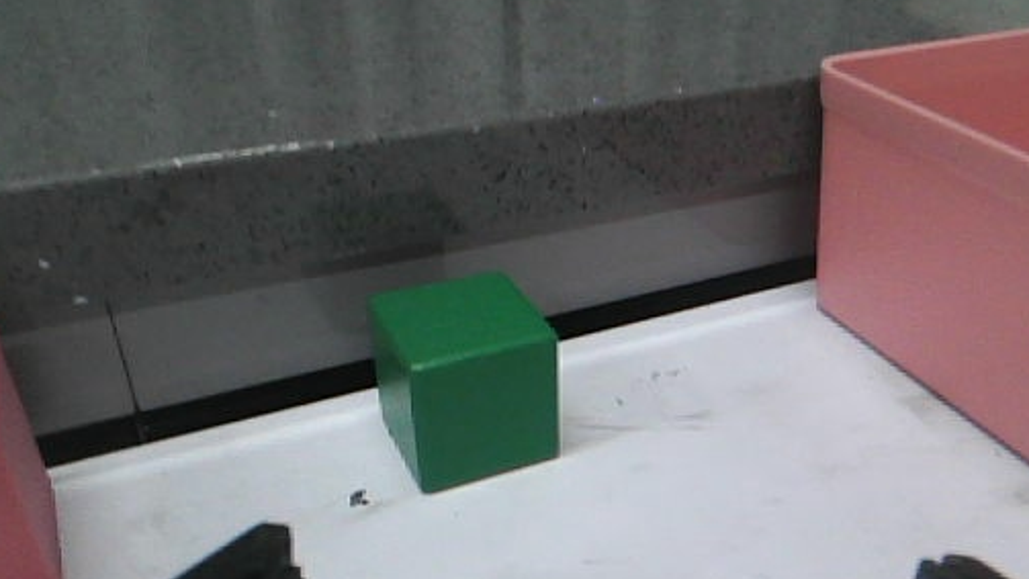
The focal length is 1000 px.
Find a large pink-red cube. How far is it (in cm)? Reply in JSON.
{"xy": [17, 539], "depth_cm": 26.1}
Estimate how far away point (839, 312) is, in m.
0.410
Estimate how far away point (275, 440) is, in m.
0.342
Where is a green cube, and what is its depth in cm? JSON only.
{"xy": [461, 344], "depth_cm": 30.7}
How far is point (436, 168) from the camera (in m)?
0.338
